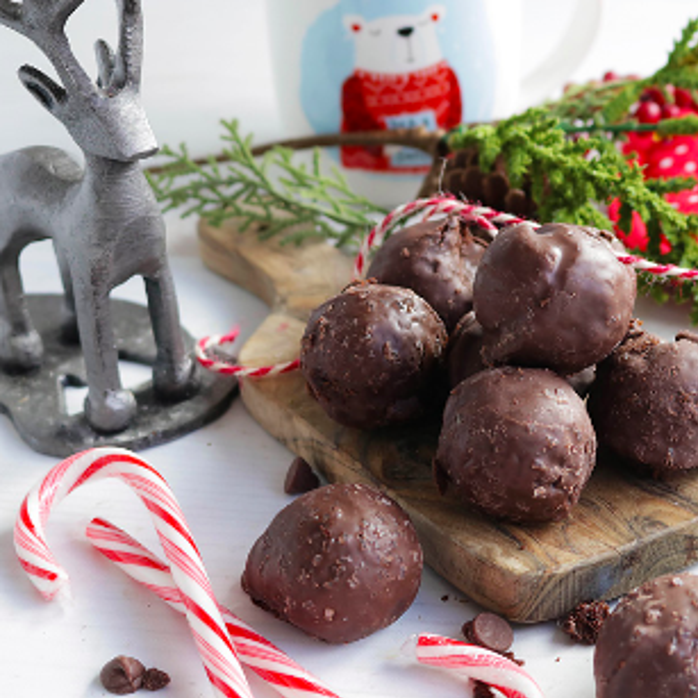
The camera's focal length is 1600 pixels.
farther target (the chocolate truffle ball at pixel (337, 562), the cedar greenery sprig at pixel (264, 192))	the cedar greenery sprig
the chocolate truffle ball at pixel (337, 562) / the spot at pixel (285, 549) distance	1 centimeter
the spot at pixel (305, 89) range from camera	44 centimeters
